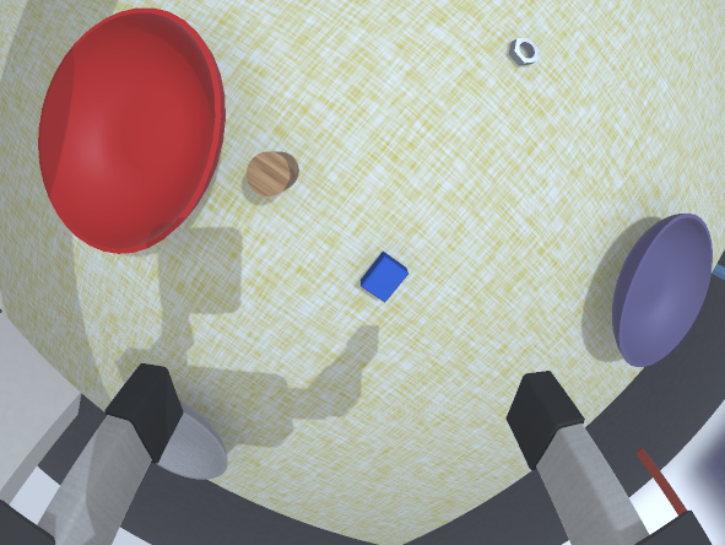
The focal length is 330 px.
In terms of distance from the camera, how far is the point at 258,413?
9.53 inches

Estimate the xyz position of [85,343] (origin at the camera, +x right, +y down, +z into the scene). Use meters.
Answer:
(-0.252, 0.066, 0.218)

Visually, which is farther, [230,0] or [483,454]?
[483,454]

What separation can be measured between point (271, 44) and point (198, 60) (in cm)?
4.3

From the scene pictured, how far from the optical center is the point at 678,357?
148.4cm

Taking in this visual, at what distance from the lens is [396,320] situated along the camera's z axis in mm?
214

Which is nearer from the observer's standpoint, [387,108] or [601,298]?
[387,108]

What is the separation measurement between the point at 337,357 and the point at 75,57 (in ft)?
0.862

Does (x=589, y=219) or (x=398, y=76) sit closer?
(x=398, y=76)

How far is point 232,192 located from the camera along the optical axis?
7.11 inches

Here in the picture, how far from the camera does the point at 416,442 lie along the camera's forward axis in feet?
0.849

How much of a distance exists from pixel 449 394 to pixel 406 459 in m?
0.086

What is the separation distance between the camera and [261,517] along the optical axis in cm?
183.6

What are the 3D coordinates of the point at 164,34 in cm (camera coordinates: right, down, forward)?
(-10.7, -13.0, 12.2)

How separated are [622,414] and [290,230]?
8.301ft

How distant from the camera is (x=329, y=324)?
213 mm

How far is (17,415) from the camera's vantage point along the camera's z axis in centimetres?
93.9
